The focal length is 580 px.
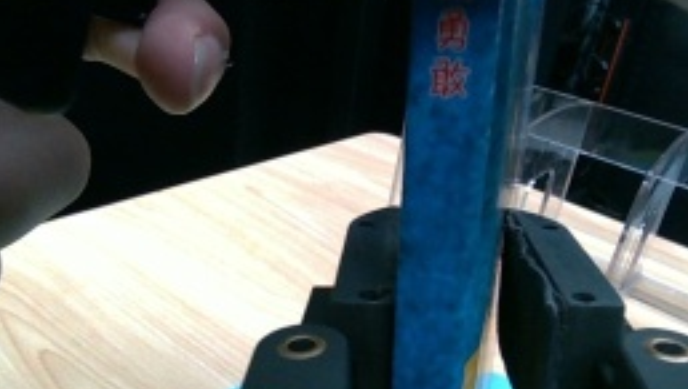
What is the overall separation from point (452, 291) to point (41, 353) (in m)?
0.32

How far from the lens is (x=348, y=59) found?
1.53m

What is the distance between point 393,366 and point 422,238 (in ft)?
0.07

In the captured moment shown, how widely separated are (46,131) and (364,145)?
0.56 meters

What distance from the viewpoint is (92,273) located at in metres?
0.39

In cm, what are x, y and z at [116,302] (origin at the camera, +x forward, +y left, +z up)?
(36.7, 13.9, -6.7)

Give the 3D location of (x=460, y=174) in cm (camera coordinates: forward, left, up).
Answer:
(6.4, -1.3, 0.2)

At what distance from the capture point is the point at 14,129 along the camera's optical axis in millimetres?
116

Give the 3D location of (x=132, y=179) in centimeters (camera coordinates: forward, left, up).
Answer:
(146.6, 50.7, 3.2)

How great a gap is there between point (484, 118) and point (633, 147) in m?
0.42

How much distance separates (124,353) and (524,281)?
291 millimetres

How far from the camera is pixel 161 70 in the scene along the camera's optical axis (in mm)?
110

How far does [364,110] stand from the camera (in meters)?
1.61

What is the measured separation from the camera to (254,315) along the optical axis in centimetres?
36.6

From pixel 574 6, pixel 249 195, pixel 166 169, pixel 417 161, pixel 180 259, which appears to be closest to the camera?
pixel 417 161

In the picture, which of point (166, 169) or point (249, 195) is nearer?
point (249, 195)

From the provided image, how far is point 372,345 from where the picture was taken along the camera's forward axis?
0.250ft

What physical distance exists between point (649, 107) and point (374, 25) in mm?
944

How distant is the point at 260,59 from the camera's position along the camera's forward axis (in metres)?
1.61

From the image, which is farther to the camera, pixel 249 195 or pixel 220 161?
pixel 220 161

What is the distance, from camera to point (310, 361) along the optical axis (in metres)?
0.07

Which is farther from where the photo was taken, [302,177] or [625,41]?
[625,41]

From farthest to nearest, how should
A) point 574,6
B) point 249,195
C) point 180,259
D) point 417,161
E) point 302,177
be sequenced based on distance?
1. point 574,6
2. point 302,177
3. point 249,195
4. point 180,259
5. point 417,161
